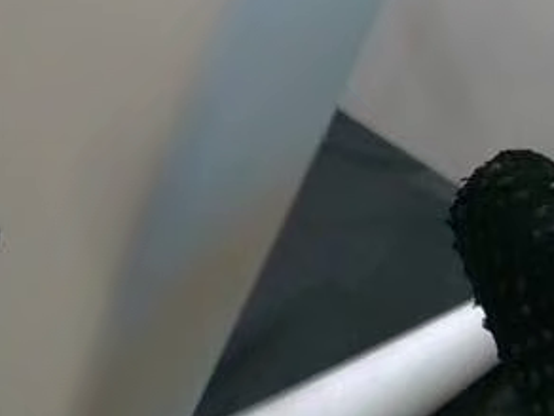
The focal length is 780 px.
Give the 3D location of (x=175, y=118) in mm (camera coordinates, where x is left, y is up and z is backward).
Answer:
(15, 13, -109)

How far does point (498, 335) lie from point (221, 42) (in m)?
0.050

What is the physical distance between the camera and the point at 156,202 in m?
0.116

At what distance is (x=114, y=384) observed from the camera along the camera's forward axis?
0.136 meters

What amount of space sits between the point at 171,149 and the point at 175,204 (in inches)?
0.42

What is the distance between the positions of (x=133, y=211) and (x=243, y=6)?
0.036 m

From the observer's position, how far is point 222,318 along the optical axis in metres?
0.145

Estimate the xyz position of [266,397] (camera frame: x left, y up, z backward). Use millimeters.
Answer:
(5, -77, -323)

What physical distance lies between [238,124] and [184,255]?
0.082 feet

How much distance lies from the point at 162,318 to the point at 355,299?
0.923 ft

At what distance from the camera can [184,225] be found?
122mm

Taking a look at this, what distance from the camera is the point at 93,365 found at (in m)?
0.130

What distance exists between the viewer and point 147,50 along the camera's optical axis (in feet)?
0.356

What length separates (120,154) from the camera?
115 mm

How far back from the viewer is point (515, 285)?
0.091 m

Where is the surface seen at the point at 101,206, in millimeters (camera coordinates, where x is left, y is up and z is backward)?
(28, 0, -119)

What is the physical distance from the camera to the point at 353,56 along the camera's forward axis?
122 mm
